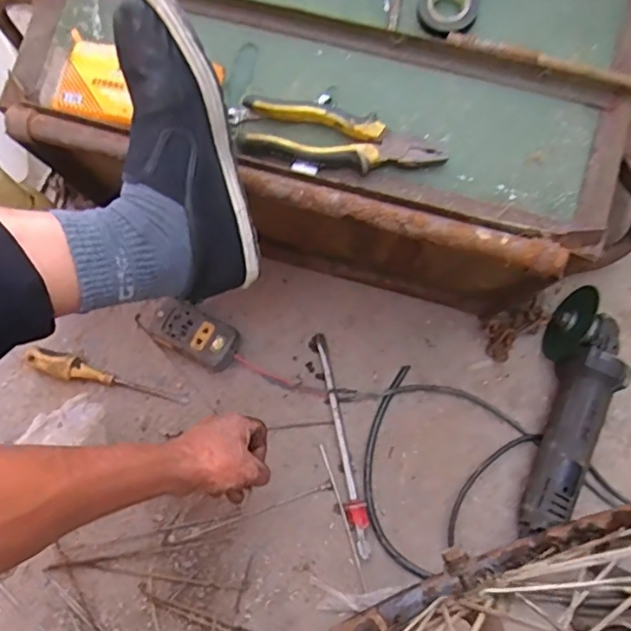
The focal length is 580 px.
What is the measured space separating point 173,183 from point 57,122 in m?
0.182

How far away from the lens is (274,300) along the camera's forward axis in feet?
2.669

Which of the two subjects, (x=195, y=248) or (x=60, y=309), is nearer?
(x=60, y=309)

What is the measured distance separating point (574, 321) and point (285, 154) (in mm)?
421

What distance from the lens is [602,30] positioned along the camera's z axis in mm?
576

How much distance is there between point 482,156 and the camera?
1.822 feet

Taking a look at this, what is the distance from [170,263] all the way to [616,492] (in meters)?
0.601

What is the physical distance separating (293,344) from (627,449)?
17.64 inches

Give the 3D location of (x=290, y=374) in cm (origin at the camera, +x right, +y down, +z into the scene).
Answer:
(-3.3, 7.7, 77.1)

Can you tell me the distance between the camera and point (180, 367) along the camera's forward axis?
77.0cm

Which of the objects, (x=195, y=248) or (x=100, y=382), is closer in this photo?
(x=195, y=248)

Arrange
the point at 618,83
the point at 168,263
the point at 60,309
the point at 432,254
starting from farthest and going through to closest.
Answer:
the point at 432,254 > the point at 618,83 > the point at 168,263 > the point at 60,309

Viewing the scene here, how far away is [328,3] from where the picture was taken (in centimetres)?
60.5

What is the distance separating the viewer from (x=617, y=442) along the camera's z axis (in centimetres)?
74.5

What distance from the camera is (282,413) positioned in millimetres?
752

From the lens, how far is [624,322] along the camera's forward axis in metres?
0.801

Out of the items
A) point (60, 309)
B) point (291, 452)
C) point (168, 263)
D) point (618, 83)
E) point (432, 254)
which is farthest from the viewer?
point (291, 452)

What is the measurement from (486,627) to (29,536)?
328 millimetres

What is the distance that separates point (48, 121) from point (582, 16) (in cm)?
53.2

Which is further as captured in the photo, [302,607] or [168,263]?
[302,607]

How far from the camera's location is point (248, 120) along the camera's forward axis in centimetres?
57.3

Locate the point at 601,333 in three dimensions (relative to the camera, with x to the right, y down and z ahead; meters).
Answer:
(0.347, 0.022, 0.710)

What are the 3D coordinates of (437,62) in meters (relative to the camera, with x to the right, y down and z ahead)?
(0.119, -0.248, 0.573)
